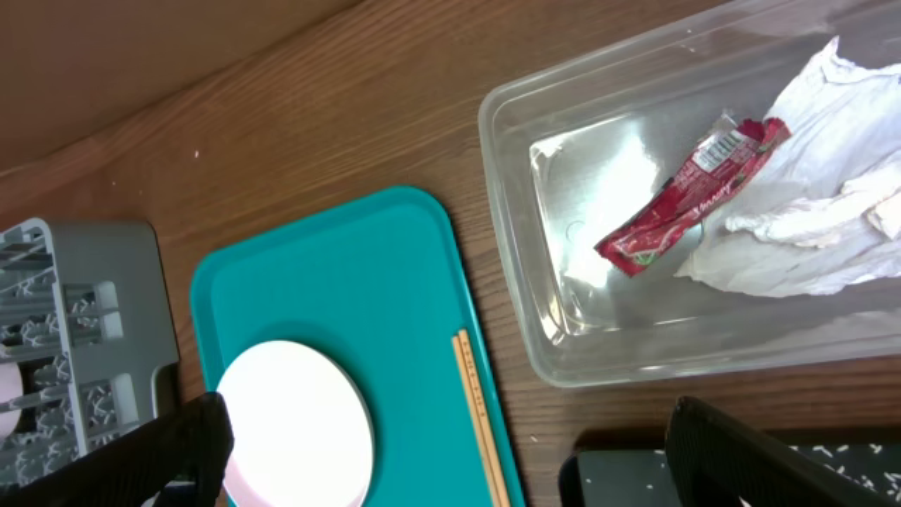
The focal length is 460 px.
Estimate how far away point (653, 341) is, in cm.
33.8
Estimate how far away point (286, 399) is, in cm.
45.2
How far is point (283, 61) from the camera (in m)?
0.464
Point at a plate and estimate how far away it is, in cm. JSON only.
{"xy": [294, 421], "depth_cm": 44.9}
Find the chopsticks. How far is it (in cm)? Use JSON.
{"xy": [476, 409], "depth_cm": 38.1}
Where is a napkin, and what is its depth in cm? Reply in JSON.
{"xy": [815, 211], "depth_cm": 28.0}
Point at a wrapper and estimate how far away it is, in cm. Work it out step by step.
Position in the image: (682, 197)
Opposite edges: (676, 173), (713, 209)
Size in the image = √((713 - 676)² + (209 - 173)²) = 52 px
Physical size ≈ 3.7 cm
Distance = focal length · physical size / size in the image = 460 · 3.7 / 52 = 32.7 cm
